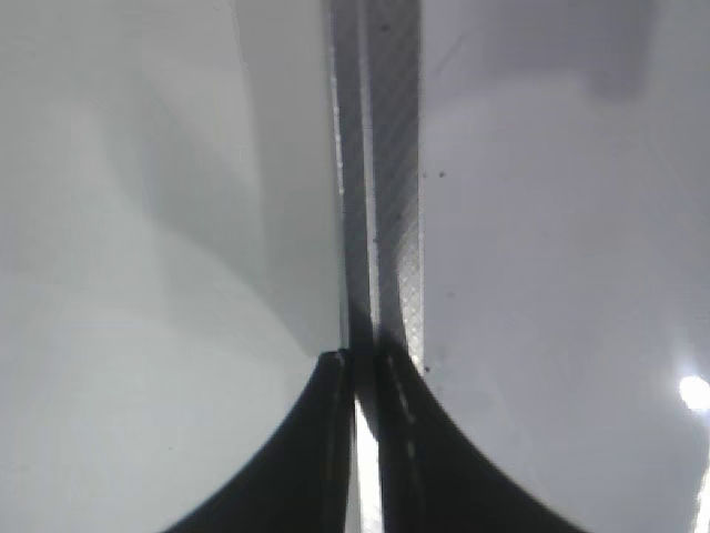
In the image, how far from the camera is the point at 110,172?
0.11 meters

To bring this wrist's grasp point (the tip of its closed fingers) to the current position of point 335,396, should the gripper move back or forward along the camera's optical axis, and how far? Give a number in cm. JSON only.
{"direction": "back", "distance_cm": 2.5}

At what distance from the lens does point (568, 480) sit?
0.499 feet

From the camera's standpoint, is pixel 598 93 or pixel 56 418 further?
pixel 56 418

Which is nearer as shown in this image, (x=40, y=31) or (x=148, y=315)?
(x=40, y=31)

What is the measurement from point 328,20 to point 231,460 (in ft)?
0.36

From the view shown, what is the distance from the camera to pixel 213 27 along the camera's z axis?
0.343 feet

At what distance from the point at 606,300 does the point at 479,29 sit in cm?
7.1

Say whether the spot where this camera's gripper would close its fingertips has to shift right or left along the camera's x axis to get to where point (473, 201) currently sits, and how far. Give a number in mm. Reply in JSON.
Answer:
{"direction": "right", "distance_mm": 23}

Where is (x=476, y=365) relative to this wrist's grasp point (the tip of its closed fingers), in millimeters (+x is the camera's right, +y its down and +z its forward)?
(27, -7, 14)

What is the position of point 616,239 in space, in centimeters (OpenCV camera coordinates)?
(5.9, -0.2, 12.5)

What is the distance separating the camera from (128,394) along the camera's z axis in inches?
5.23

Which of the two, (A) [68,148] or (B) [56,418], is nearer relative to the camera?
(A) [68,148]

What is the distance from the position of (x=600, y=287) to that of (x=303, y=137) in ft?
0.26

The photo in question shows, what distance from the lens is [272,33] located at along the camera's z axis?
0.342ft

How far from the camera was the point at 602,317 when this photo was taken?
5.23 inches

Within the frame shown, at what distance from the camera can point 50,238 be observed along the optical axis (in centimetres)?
11.7

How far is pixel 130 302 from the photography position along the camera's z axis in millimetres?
124

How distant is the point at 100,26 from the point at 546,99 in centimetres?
8.7

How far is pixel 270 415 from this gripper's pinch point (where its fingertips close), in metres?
0.03

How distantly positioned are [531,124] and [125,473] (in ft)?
0.42

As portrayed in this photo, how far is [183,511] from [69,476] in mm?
30

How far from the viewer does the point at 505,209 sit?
0.12 meters

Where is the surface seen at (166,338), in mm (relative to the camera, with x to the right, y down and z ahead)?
(-44, 21, 128)

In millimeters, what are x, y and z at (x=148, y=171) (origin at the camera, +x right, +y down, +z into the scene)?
(-43, -16, 114)
